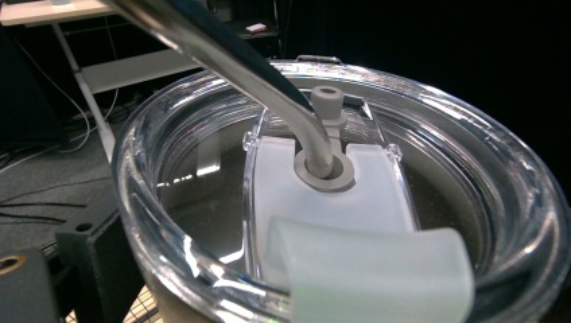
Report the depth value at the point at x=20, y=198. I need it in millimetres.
about 1346 mm
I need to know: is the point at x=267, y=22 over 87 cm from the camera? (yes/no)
yes
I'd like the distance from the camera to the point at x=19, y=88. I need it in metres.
about 1.317 m
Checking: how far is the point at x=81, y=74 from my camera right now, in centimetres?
about 152.6 cm
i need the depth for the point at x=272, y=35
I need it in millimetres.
about 1966 mm
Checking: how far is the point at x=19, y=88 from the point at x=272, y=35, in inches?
about 54.9 in
